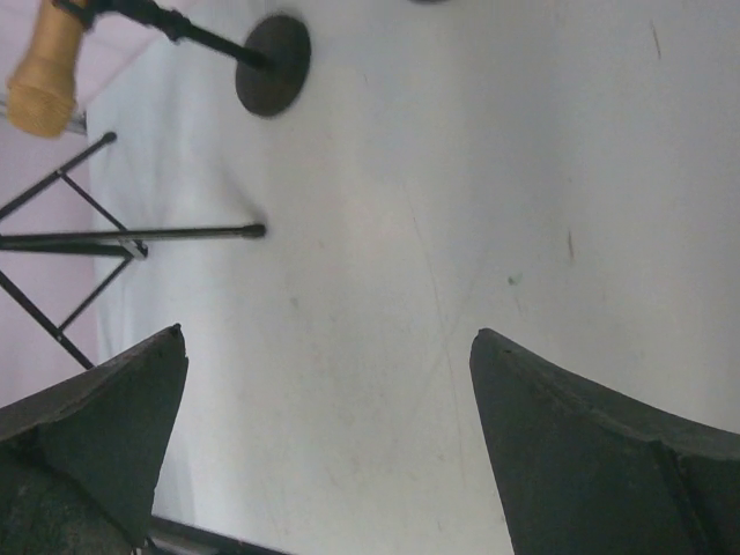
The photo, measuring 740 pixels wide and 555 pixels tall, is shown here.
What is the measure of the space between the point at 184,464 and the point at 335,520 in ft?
0.897

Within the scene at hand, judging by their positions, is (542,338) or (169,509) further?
(169,509)

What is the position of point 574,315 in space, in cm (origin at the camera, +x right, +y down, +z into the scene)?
(14.2, 2.6, 36.0)

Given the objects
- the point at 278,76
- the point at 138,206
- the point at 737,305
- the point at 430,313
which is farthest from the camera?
the point at 138,206

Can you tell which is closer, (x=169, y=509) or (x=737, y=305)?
(x=737, y=305)

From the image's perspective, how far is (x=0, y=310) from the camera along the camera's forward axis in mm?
786

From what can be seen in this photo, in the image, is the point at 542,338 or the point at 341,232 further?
the point at 341,232

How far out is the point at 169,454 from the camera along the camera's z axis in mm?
682

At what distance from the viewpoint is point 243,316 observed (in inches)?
23.03

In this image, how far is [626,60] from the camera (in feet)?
1.125

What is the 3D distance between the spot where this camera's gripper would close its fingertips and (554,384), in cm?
6.9

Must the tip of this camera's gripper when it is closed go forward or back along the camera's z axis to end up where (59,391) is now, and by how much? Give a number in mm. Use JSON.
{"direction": "back", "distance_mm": 60}

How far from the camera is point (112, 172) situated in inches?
31.69

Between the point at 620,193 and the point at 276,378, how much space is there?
14.86 inches

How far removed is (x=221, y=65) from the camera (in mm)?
620

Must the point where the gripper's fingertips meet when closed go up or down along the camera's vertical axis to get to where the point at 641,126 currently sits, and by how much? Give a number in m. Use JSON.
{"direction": "up", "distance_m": 0.115}

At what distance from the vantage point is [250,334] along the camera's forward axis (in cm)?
57.6

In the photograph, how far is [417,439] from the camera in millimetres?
436

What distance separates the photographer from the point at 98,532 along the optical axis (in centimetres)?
8.9

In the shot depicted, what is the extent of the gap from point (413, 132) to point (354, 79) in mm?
94

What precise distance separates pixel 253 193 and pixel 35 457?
20.89 inches

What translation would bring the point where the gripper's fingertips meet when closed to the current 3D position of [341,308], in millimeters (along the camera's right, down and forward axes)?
(-16, 13, 343)

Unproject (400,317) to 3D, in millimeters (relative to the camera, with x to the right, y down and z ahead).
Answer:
(26, 36, 448)

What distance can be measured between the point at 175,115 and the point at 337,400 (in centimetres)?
46.9

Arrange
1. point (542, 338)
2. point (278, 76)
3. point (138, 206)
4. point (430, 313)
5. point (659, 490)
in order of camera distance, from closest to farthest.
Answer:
point (659, 490)
point (542, 338)
point (430, 313)
point (278, 76)
point (138, 206)

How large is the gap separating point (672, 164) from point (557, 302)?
0.113 metres

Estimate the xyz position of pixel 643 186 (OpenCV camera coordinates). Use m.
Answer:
(0.176, -0.059, 0.335)
